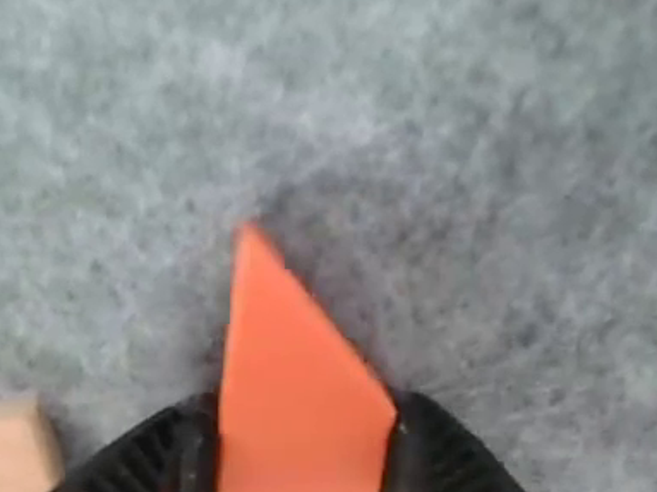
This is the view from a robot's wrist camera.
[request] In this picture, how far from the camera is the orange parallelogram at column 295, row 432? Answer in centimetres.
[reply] It's 10.9 centimetres away.
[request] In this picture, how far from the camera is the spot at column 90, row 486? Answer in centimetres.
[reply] It's 9.6 centimetres away.
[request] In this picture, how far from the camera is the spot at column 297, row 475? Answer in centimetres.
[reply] It's 11.1 centimetres away.
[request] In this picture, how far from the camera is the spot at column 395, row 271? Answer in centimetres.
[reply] It's 11.0 centimetres away.
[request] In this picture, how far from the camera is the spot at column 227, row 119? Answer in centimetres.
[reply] It's 10.2 centimetres away.
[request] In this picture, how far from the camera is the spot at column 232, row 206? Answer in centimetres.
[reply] It's 10.5 centimetres away.
